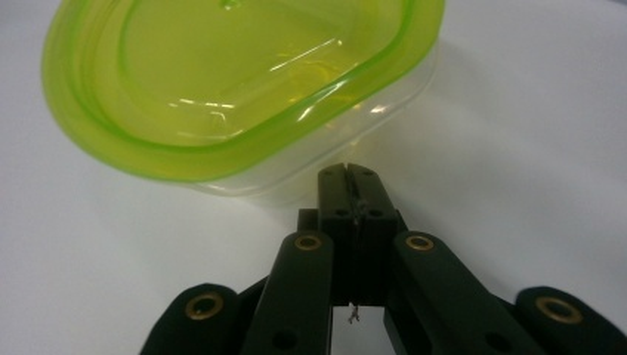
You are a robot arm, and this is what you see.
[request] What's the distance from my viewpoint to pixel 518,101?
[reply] 5 inches
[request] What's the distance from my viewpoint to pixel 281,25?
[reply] 6 inches
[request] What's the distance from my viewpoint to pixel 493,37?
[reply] 5 inches
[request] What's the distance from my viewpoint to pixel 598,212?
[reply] 4 inches
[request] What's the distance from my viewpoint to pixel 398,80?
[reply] 5 inches
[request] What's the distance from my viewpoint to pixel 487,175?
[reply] 5 inches
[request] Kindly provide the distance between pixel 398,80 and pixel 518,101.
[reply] 2 inches
